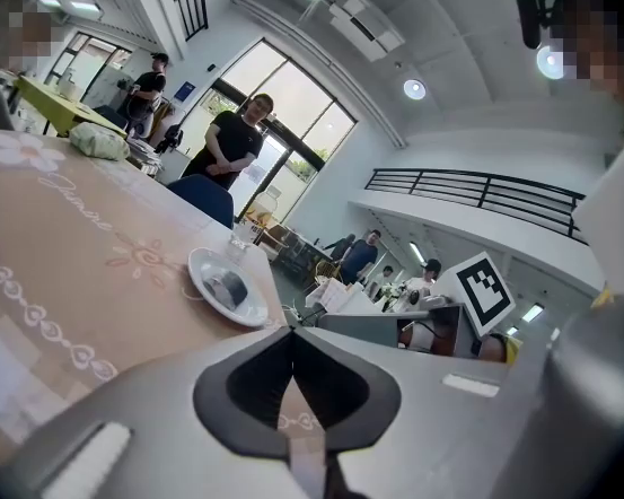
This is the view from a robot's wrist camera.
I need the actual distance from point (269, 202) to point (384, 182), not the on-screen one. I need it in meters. 4.597 meters
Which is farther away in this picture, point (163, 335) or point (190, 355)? Point (163, 335)
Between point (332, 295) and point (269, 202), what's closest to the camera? Point (269, 202)
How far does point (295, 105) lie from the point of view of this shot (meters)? 3.446 meters
